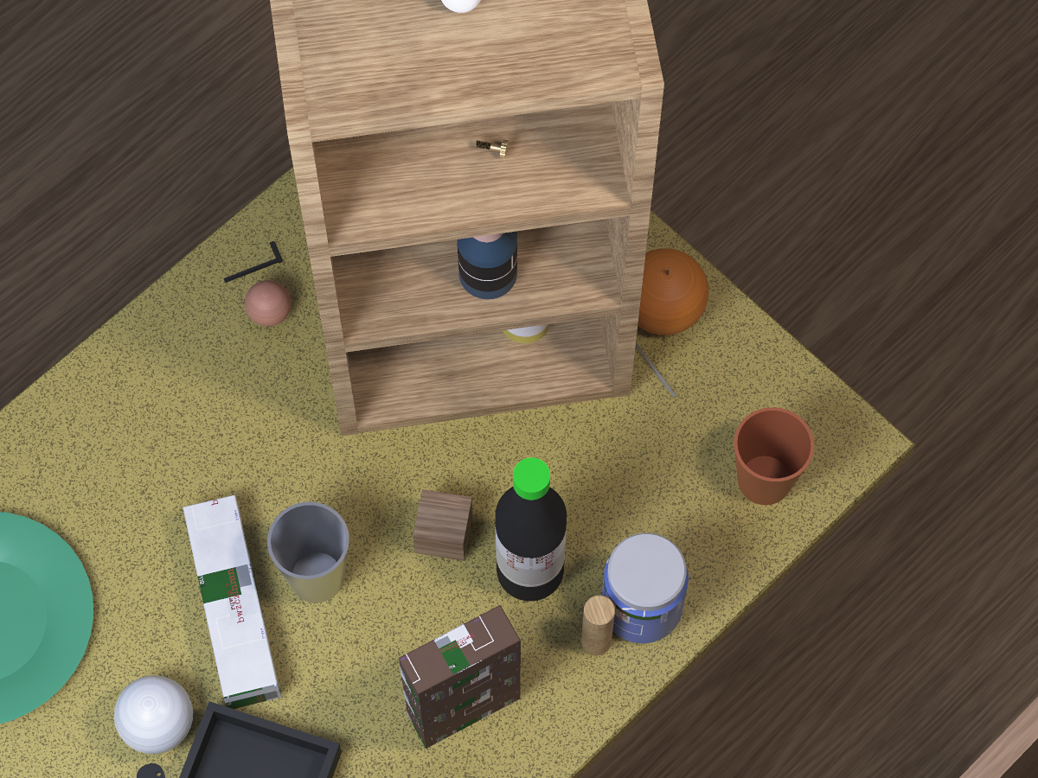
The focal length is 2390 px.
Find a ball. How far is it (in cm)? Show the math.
Position in the image: (267, 303)
Edges: (245, 303), (291, 303)
Size in the image = 291 − 245 = 46 px
True size ≈ 4.2 cm
Distance = focal length × true size / size in the image = 2390 × 4.2 / 46 = 218.2 cm
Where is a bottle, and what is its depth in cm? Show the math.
Position in the image: (530, 533)
Edges: (496, 529), (566, 529)
Size in the image = 566 − 496 = 70 px
True size ≈ 5.8 cm
Distance = focal length × true size / size in the image = 2390 × 5.8 / 70 = 198.0 cm
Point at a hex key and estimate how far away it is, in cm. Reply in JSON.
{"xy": [259, 266], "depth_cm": 223.9}
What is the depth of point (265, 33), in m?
3.178
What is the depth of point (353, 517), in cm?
214.5
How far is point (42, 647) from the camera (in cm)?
209.1
